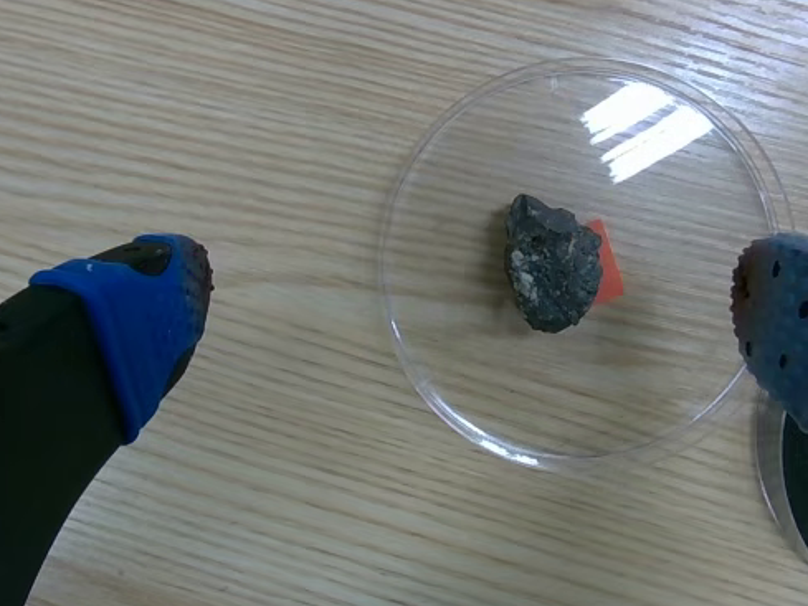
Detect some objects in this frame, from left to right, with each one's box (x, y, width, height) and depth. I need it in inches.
clear petri dish: [380, 59, 411, 410], 6.2 in
dark gray rock: [506, 195, 97, 139], 5.5 in

